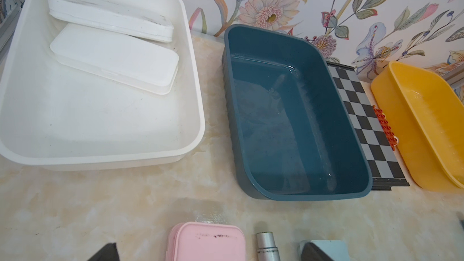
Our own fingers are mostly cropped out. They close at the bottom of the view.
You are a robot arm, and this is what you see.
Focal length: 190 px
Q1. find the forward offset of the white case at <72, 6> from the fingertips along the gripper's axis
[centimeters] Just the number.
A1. 31.1

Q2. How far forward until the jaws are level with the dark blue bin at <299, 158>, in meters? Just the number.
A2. 0.274

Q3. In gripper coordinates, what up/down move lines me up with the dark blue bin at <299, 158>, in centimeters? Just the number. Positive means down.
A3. 10.8

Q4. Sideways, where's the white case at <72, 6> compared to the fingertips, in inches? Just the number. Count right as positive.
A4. -8.9

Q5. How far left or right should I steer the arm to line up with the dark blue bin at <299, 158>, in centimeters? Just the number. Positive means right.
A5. 18.1

